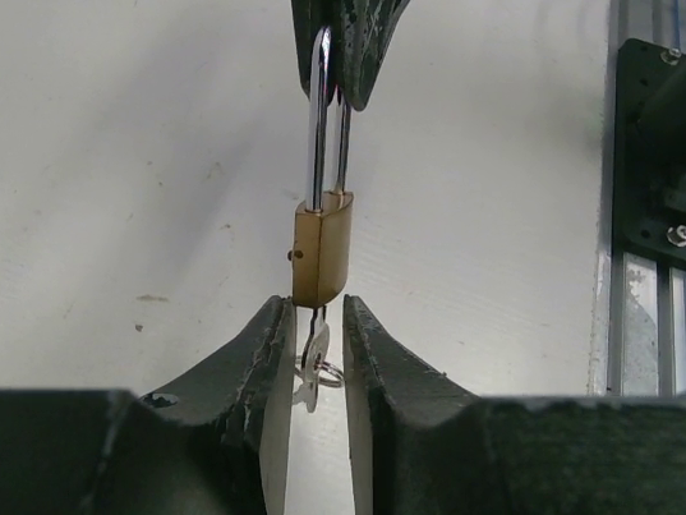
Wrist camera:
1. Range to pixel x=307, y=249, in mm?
131mm from the camera.
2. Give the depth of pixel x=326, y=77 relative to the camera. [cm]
About 11.9cm from the camera.
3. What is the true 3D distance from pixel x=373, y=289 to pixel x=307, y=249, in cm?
roughly 15.0cm
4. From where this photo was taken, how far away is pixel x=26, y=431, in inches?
It's roughly 1.3in from the lens.
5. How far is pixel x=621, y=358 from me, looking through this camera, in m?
The camera is 0.287m from pixel x=621, y=358.
